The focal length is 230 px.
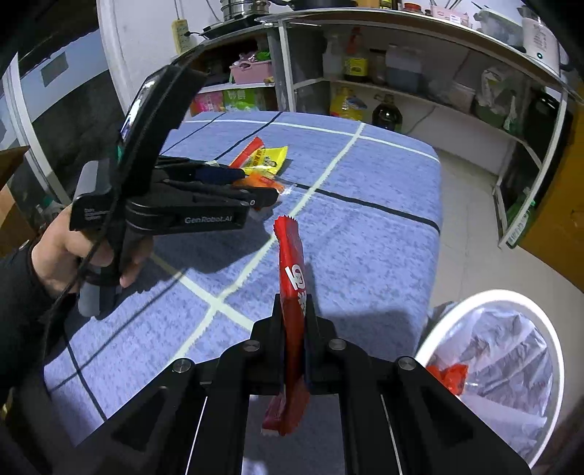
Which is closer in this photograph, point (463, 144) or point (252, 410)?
point (252, 410)

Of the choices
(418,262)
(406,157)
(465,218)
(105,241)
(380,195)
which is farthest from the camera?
(465,218)

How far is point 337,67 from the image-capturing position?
0.777 m

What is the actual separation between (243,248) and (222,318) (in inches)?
2.60

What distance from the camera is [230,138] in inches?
13.92

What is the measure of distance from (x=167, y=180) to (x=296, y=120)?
310 mm

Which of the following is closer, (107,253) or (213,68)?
(107,253)

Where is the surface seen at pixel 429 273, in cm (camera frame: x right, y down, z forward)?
(11.5, 2.2, 16.0)

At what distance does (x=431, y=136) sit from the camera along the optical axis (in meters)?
0.898

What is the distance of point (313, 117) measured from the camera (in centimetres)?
37.0

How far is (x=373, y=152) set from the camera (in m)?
0.281

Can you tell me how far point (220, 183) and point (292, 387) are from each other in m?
0.206

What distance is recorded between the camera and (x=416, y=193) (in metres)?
0.219

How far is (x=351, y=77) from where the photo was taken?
78.5 centimetres

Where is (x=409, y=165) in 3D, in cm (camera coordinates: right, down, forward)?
(15.8, -10.7, 25.6)

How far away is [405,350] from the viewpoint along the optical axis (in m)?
0.126

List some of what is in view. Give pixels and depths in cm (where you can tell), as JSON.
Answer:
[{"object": "long red wrapper", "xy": [289, 262], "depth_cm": 10.7}, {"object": "white bin", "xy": [547, 329]}, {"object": "orange-red wrapper", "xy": [451, 376]}]

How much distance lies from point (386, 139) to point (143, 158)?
333 mm
